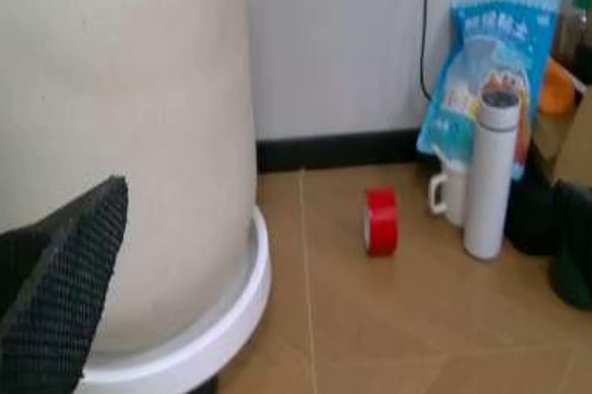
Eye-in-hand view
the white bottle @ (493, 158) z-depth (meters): 0.821
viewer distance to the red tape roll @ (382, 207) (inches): 34.6
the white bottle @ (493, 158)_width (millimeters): 64
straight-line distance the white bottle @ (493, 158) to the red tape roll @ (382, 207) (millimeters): 193
